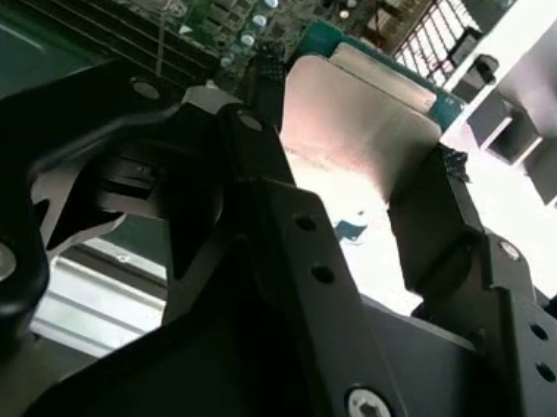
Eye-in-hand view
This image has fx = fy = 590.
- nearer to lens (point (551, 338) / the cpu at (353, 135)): point (551, 338)
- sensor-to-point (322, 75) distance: 13 centimetres
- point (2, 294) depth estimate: 6 centimetres
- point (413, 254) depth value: 14 centimetres
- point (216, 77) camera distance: 37 centimetres
